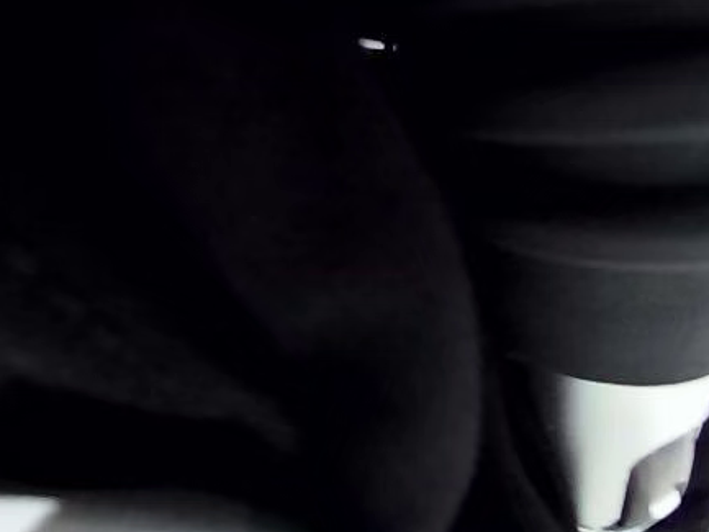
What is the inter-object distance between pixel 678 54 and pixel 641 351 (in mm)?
34

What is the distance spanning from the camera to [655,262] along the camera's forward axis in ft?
0.179

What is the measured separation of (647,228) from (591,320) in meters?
0.014

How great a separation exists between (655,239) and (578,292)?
0.010 m

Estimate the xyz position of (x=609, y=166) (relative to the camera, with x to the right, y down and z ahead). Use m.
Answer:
(0.026, -0.010, 0.052)

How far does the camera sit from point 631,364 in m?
0.064

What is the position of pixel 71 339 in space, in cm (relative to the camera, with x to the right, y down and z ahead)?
(-3.8, 1.0, 6.4)

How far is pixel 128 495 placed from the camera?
7.4 cm

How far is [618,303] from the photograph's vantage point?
59 millimetres

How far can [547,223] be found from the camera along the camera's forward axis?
0.184 feet

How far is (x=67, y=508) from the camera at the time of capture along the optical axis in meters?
0.070

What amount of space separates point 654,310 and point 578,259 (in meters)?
0.011

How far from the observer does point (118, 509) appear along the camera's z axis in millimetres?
71

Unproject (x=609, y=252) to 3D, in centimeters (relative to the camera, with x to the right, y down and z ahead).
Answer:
(2.7, -0.1, 5.5)

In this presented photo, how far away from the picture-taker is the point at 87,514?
70 mm

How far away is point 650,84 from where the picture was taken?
0.047 meters

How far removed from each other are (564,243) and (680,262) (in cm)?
1.1
